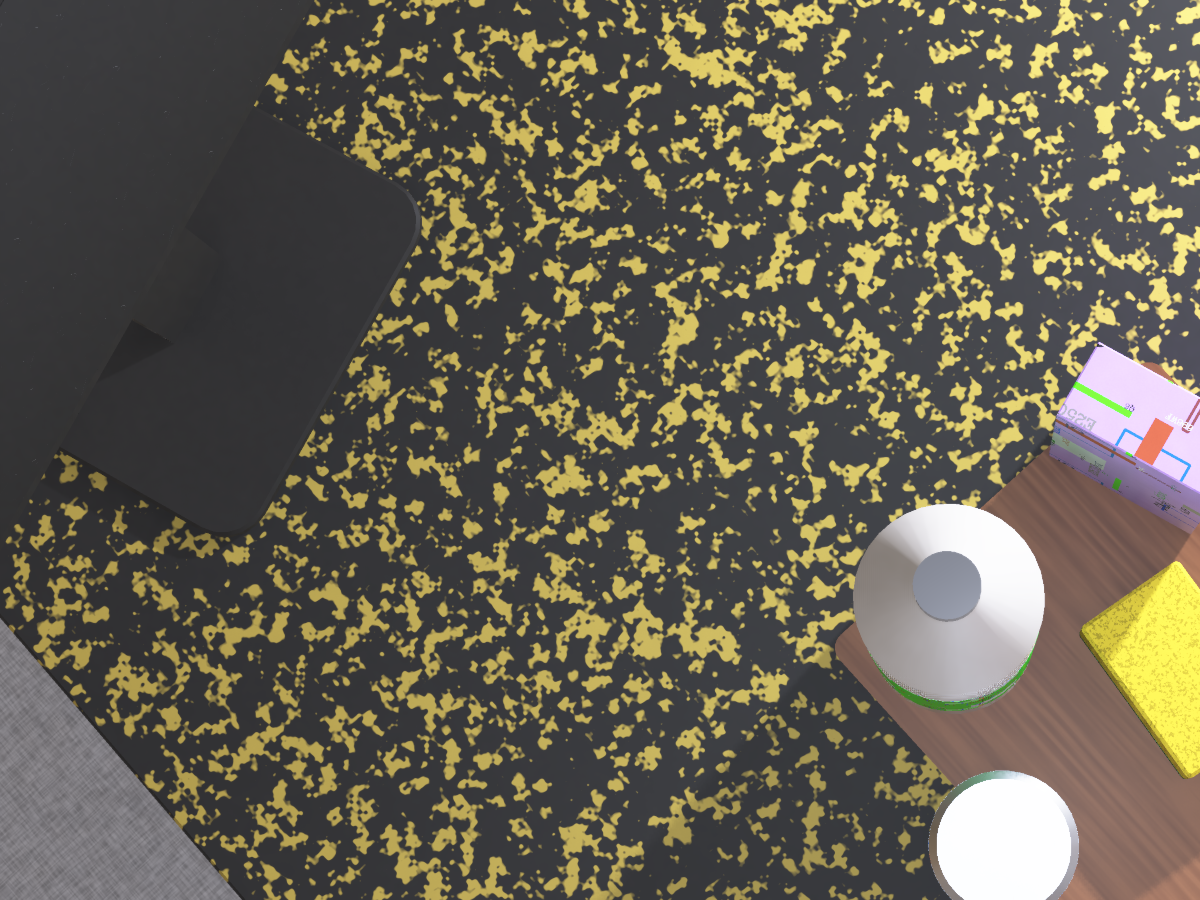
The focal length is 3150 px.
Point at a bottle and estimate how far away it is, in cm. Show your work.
Position in the image: (949, 607)
Endpoints: (855, 576), (1036, 637)
Span in pixels = √((1036 - 855)² + (637 - 576)²) = 191 px
True span ≈ 8.7 cm
Distance from the camera = focal length × true span / span in pixels = 3150 × 8.7 / 191 = 143.5 cm
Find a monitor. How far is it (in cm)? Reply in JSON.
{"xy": [196, 298], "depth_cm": 173.9}
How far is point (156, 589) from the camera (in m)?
1.738
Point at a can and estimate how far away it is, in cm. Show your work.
Position in the image: (1003, 840)
Endpoints: (929, 835), (1077, 835)
Span in pixels = 1077 - 929 = 148 px
True span ≈ 7.3 cm
Distance from the camera = focal length × true span / span in pixels = 3150 × 7.3 / 148 = 155.4 cm
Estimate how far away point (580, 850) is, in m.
1.694
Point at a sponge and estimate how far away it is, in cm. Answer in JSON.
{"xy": [1156, 660], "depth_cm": 163.0}
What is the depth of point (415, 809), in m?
1.707
